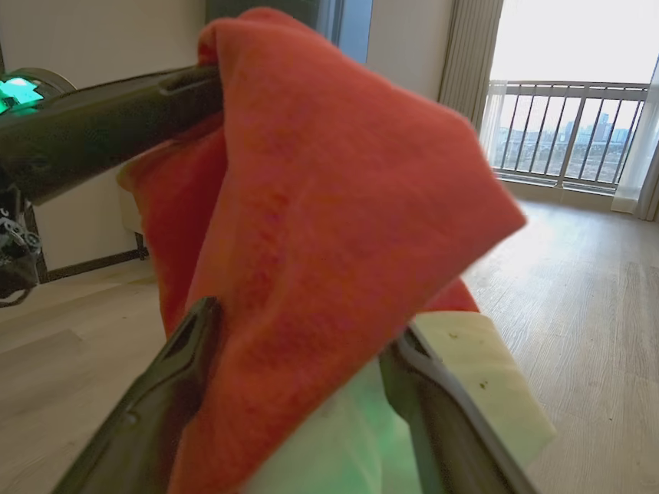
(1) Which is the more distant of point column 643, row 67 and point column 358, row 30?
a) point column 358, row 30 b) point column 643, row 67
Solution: b) point column 643, row 67
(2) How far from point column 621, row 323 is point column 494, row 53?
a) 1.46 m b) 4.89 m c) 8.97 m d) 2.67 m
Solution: d) 2.67 m
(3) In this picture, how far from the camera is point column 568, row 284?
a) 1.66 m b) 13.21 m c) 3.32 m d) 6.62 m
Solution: a) 1.66 m
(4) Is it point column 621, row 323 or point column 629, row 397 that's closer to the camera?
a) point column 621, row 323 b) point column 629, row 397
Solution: b) point column 629, row 397
